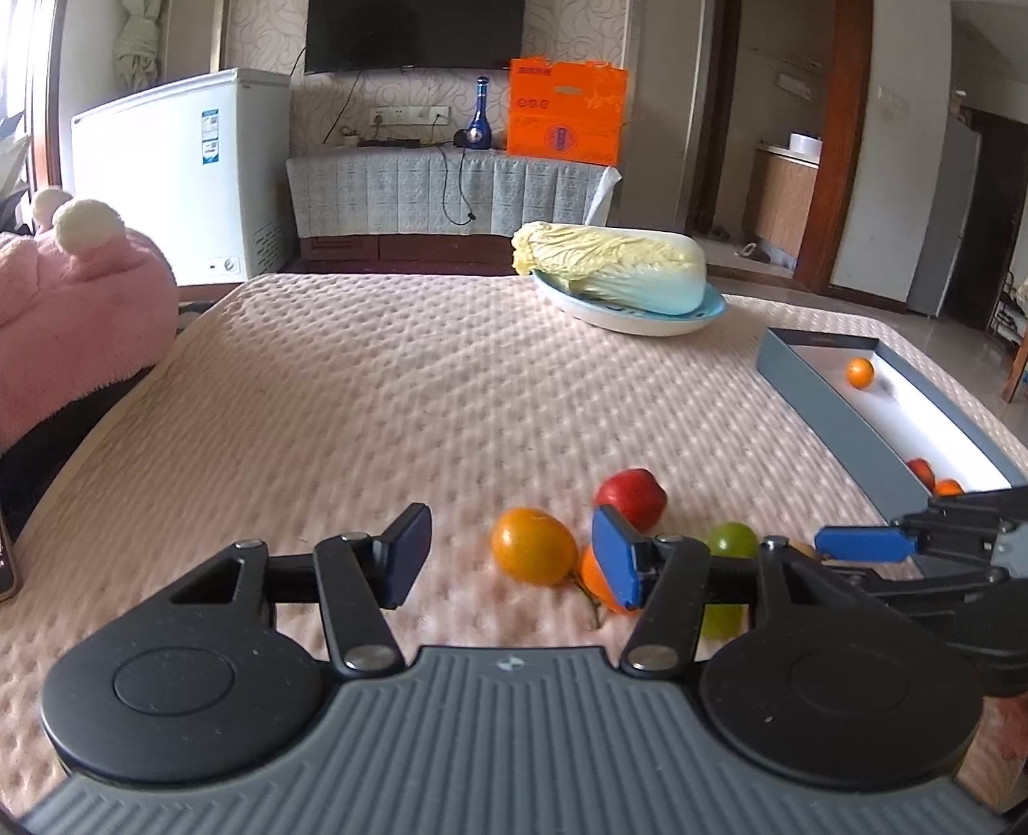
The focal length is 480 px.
Between the orange carton and the small orange at 533,549, the nearer to the camera turns out to be the small orange.
To fit around the small orange at 533,549, the fingers should spread 0.039 m.
